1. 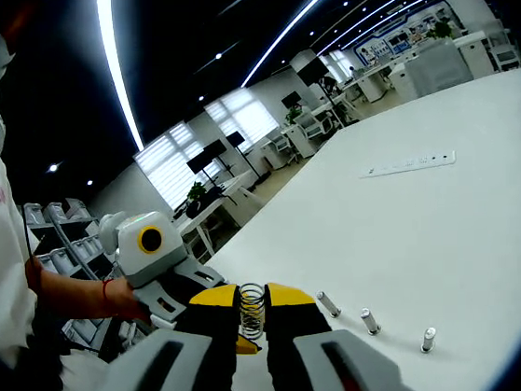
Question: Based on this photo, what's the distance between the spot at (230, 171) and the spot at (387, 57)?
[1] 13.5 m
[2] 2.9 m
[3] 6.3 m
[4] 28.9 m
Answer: 3

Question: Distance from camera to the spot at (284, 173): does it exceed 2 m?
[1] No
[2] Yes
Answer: 2

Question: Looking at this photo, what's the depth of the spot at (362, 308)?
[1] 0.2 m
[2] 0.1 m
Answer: 1

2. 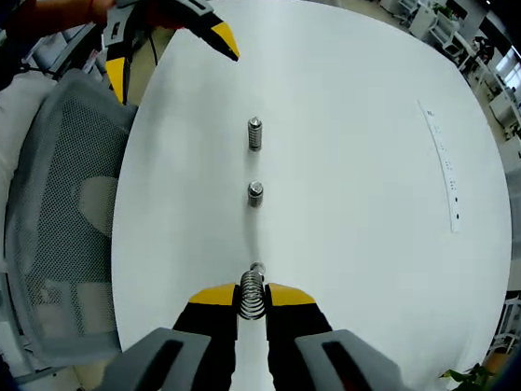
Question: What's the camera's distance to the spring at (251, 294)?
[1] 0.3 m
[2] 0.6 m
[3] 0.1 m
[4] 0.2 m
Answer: 3

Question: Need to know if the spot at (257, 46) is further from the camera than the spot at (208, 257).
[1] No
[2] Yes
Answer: 2

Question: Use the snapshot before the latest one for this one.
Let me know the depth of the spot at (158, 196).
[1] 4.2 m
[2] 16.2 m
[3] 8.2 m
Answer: 1

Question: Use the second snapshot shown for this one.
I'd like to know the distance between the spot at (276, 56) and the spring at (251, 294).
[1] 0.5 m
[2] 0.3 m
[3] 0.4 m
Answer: 3

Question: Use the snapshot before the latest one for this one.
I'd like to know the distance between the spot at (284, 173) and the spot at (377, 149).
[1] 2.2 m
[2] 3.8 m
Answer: 2

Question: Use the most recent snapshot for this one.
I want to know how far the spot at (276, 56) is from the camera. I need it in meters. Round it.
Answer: 0.3 m

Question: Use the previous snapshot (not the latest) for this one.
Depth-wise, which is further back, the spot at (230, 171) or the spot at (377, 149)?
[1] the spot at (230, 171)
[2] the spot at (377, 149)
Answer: 1

